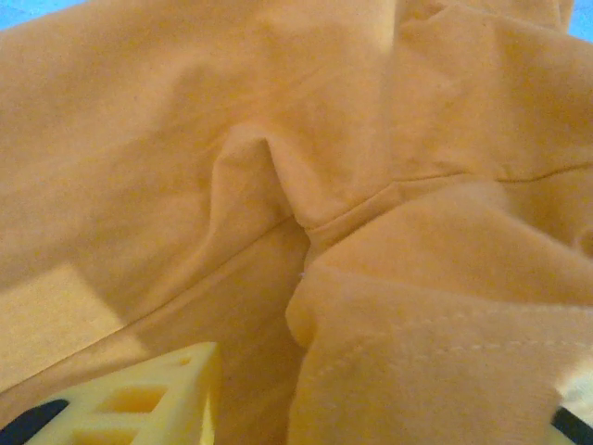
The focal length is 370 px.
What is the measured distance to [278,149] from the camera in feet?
0.414

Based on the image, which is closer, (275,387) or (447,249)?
(447,249)

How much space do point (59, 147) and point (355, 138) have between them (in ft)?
0.319

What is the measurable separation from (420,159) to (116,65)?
0.121 metres

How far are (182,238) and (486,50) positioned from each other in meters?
0.166

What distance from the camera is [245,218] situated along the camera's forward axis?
127mm

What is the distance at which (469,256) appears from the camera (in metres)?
0.100

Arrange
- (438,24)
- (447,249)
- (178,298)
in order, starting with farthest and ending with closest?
(438,24) > (178,298) > (447,249)

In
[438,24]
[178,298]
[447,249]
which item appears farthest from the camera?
[438,24]

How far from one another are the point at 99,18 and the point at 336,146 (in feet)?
0.290

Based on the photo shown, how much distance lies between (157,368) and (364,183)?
0.089 metres

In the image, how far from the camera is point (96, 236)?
11.3 centimetres

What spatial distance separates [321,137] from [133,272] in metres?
0.078

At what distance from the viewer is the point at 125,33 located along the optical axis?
0.392 feet

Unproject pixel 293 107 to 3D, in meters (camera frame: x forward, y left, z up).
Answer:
(0.135, -0.001, 0.043)

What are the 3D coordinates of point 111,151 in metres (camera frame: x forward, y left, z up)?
(0.117, 0.058, 0.023)

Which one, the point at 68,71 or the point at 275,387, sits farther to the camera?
the point at 275,387

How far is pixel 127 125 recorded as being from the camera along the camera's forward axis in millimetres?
118

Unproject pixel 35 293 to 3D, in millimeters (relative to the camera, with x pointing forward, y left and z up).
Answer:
(105, 74, -20)

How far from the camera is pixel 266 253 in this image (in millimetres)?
132

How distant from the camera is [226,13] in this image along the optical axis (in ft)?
0.432

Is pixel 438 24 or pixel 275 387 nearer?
pixel 275 387

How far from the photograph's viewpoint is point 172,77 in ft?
0.406
